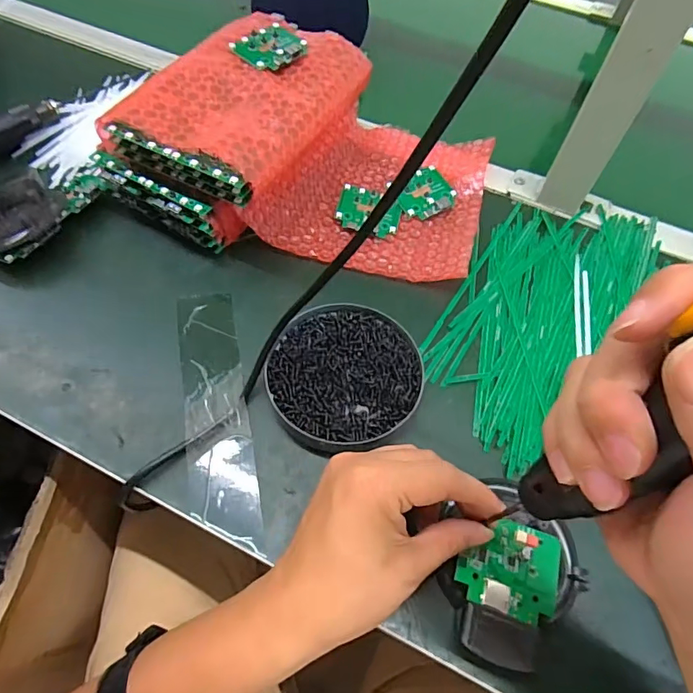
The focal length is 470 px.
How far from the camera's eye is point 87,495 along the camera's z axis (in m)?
0.460

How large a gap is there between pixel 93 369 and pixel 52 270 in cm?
11.1

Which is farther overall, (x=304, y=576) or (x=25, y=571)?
(x=25, y=571)

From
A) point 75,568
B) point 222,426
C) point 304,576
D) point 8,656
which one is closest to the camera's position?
point 304,576

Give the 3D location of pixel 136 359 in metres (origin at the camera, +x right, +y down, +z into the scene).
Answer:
(-0.163, 0.010, 0.366)

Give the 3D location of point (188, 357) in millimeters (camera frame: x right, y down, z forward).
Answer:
(-122, 8, 365)

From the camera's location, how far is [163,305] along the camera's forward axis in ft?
1.281

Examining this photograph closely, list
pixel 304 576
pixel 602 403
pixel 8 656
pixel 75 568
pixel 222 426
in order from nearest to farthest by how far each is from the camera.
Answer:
pixel 602 403
pixel 304 576
pixel 222 426
pixel 8 656
pixel 75 568

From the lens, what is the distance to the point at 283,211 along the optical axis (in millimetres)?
429

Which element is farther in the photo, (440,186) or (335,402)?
(440,186)

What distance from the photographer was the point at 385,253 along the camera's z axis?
0.422m

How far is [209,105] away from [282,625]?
373 millimetres

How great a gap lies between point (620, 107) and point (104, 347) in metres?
0.451

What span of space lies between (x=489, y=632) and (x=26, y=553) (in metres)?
0.359

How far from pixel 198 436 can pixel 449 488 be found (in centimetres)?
17.6

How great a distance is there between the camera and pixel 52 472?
1.348 feet

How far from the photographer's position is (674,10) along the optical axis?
318 millimetres

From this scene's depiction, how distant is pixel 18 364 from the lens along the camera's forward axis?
1.165 ft

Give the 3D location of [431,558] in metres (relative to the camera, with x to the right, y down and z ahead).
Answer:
(0.046, 0.114, 0.255)

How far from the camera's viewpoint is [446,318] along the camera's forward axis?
1.291ft

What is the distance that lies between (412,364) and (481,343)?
0.075 m

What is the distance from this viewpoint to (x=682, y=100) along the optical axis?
0.861 m

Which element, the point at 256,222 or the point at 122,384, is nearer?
the point at 122,384
